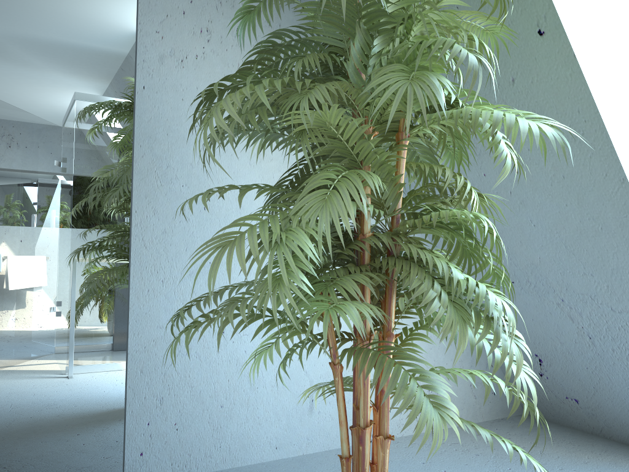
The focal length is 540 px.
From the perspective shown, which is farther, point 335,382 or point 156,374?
point 156,374

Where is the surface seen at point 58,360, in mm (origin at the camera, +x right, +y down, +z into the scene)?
(-929, 452, 1978)

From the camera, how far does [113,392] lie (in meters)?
2.07

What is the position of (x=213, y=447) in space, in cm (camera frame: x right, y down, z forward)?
(-42, 87, 224)

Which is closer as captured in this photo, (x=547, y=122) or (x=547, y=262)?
(x=547, y=122)

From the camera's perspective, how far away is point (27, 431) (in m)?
1.92

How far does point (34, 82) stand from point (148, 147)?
1.48 ft

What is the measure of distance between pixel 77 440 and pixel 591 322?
83.5 inches

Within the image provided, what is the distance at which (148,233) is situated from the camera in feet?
7.01

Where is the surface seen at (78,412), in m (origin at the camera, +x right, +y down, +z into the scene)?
(-0.87, 0.65, 2.01)

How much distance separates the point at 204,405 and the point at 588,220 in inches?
65.5

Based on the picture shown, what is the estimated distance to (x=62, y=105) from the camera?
2013 mm

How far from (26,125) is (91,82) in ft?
0.94

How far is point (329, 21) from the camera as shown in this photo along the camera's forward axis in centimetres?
127

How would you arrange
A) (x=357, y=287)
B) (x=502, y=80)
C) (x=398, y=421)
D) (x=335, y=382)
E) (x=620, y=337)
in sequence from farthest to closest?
(x=398, y=421)
(x=620, y=337)
(x=502, y=80)
(x=335, y=382)
(x=357, y=287)

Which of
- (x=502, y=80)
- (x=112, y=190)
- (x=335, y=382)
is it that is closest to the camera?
(x=335, y=382)

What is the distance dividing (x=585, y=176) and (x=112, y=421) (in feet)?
6.42

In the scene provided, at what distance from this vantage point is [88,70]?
2060 millimetres

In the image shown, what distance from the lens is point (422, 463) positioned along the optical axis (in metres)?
2.36

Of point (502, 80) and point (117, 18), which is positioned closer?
point (502, 80)

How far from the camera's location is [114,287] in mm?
2083

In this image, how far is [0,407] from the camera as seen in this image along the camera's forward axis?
188 centimetres

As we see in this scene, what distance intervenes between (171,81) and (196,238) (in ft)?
2.10
